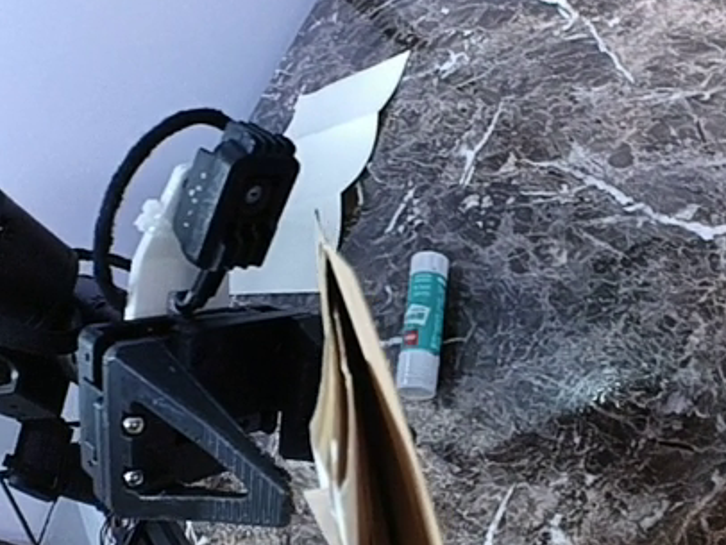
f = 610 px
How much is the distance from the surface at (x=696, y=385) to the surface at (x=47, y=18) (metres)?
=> Around 0.810 metres.
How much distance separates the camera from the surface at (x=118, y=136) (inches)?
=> Depth: 30.1 inches.
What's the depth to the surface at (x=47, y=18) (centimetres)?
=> The camera is 68.3 centimetres from the surface at (x=47, y=18).
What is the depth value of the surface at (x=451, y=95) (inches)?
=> The surface at (x=451, y=95) sits about 18.6 inches away.
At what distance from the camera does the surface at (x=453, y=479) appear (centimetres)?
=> I'd say 31.1 centimetres.
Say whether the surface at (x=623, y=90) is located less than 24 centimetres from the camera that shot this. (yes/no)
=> No
